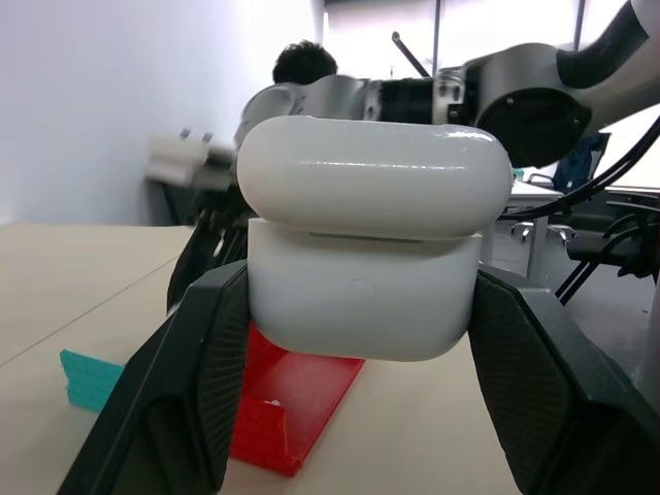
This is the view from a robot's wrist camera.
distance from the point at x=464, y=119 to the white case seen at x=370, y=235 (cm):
22
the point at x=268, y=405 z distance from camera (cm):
18
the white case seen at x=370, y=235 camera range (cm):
8
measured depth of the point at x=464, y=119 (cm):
27
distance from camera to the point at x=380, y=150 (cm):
8
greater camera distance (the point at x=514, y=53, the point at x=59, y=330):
point at x=59, y=330
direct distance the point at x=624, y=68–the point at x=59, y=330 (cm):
44
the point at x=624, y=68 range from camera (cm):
24
